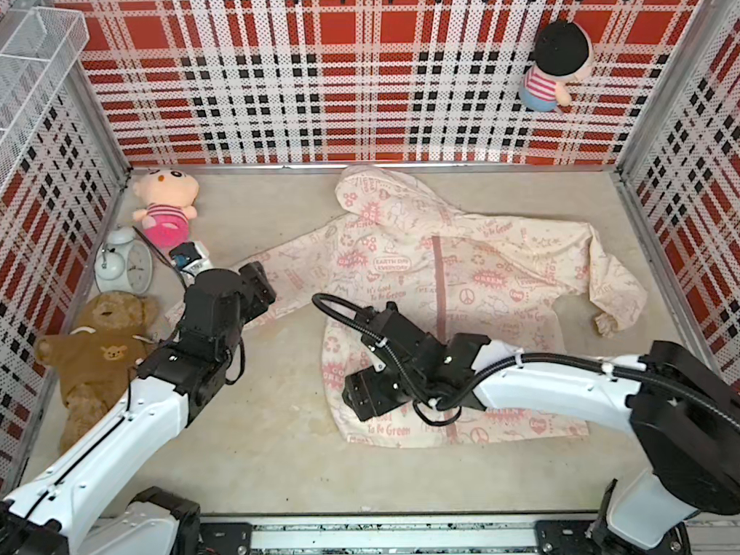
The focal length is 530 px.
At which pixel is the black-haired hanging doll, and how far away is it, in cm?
(564, 46), 93.9 cm
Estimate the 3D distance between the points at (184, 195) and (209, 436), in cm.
48.4
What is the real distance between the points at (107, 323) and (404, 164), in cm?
74.1
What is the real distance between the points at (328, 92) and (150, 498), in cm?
80.4
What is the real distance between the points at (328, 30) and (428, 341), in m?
0.630
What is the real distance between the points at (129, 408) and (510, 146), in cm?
100.4
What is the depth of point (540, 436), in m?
0.840
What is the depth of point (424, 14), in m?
0.996
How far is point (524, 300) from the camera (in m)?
0.991
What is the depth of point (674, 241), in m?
1.109
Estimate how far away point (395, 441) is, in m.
0.846
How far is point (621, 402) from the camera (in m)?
0.470
